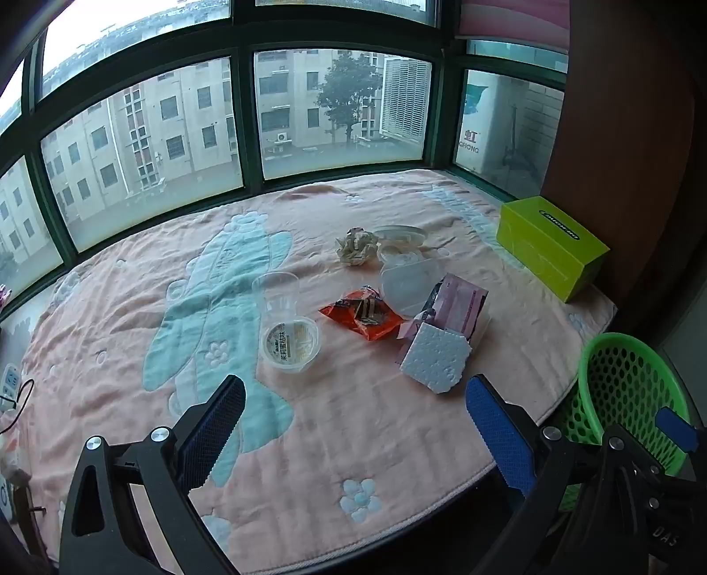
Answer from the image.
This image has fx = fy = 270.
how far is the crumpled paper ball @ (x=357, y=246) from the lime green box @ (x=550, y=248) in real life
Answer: Around 333 millimetres
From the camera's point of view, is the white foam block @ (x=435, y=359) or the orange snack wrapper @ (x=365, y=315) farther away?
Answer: The orange snack wrapper
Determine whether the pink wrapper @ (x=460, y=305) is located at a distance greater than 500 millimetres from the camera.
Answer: No
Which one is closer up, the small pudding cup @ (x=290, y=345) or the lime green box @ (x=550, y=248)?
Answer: The small pudding cup
